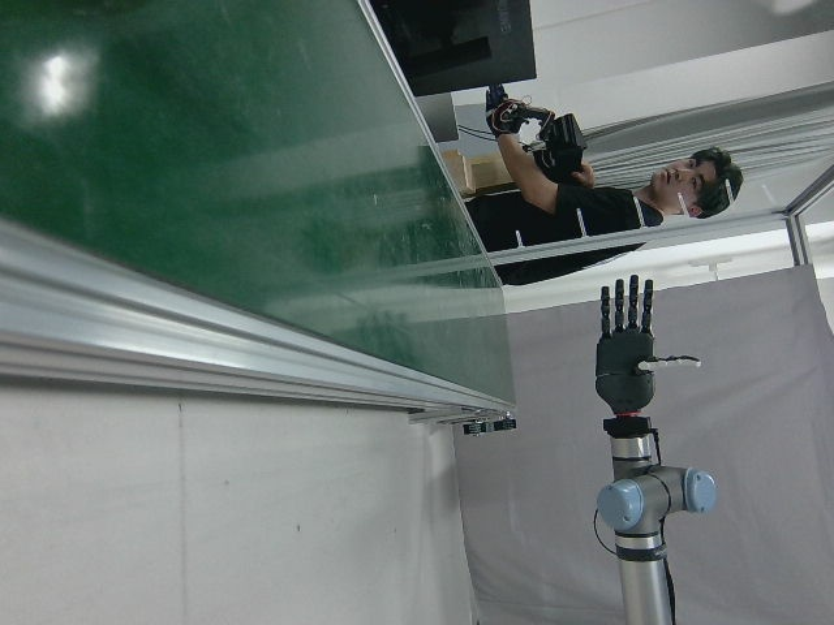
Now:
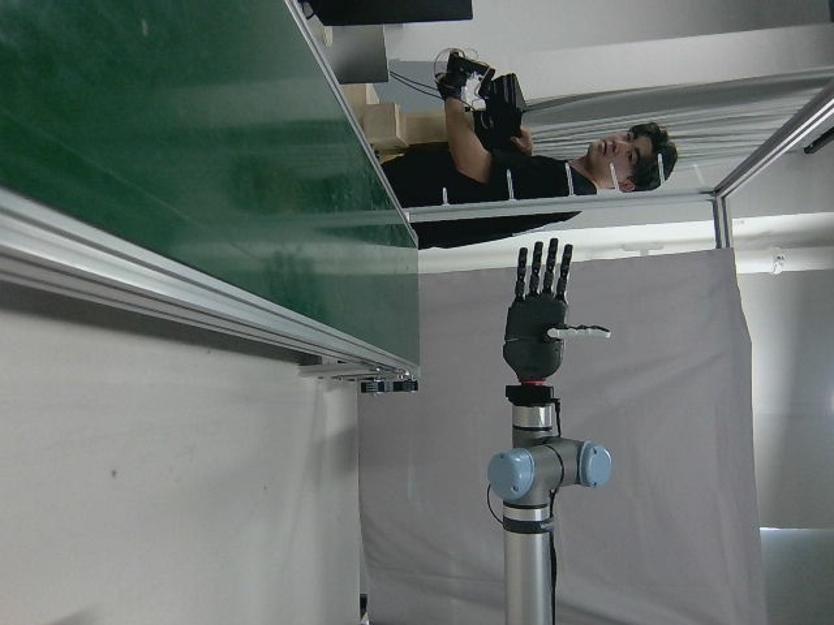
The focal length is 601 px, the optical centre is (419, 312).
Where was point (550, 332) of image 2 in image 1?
[641, 365]
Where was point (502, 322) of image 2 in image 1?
[590, 357]
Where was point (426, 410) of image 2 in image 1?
[521, 445]
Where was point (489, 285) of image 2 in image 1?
[571, 320]
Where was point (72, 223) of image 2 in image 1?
[365, 361]
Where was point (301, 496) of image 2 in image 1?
[421, 536]
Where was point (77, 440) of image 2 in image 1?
[274, 502]
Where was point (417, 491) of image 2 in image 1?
[520, 524]
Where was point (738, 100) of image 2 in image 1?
[797, 111]
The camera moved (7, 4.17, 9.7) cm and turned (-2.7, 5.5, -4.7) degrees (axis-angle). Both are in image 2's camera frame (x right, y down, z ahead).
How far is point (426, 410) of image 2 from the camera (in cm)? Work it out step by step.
In image 1: (521, 445)
Lens distortion: small
Without the rotation = (521, 445) rotated by (2.7, -5.5, 4.7) degrees = (452, 420)
Parallax in x = 452 - 426 = 26 px
Pixels from centre = 452 - 419 = 33 px
Depth = (focal length * move right - pixels from centre * move ahead) / parallax = (601 * 7 - 33 * 9.7) / 26 = (4207 - 320.1) / 26 = 3886.9 / 26 = 149.5 cm
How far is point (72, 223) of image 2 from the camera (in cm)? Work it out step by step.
In image 1: (365, 361)
Lens distortion: small
Without the rotation = (365, 361) rotated by (2.7, -5.5, 4.7) degrees = (304, 326)
Parallax in x = 304 - 72 = 232 px
Pixels from centre = 304 - 419 = -115 px
Depth = (focal length * move right - pixels from centre * move ahead) / parallax = (601 * 7 - (-115) * 9.7) / 232 = (4207 - (-1115.5)) / 232 = 5322.5 / 232 = 22.9 cm
